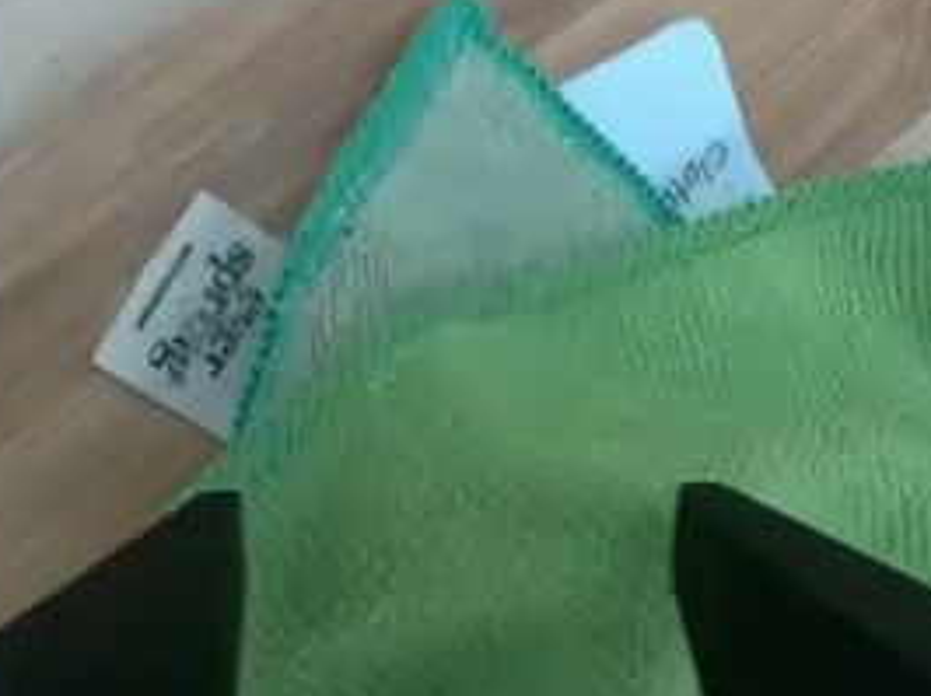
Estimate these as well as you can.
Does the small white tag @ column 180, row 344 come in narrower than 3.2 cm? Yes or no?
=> Yes.
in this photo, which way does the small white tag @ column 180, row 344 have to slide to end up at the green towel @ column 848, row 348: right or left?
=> Right.
